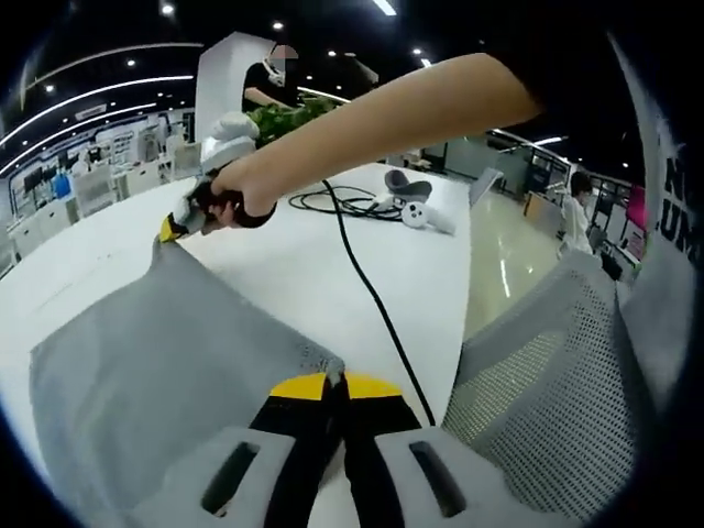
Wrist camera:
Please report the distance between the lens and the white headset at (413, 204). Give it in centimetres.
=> 53 centimetres
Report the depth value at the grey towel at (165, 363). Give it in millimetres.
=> 162 millimetres
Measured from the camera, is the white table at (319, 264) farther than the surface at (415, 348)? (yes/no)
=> yes
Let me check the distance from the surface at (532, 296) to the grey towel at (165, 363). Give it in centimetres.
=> 37 centimetres
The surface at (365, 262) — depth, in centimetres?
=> 37 centimetres
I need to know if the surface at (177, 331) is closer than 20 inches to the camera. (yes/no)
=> yes
